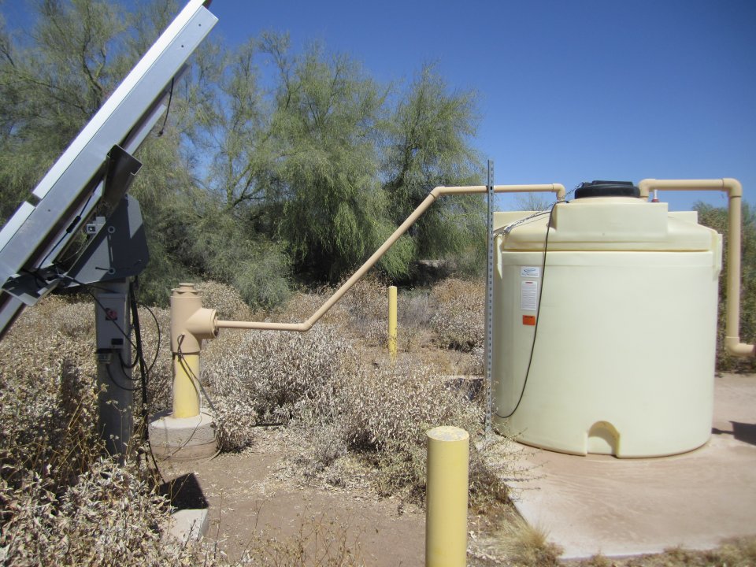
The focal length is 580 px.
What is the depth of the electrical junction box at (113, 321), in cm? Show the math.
Edge pixels: (110, 292), (111, 350)
Actual size ≈ 33.1 cm
Size in the image = √((111 − 110)² + (350 − 292)²) = 58 px
Depth = focal length × actual size / size in the image = 580 × 33.1 / 58 = 331.0 cm
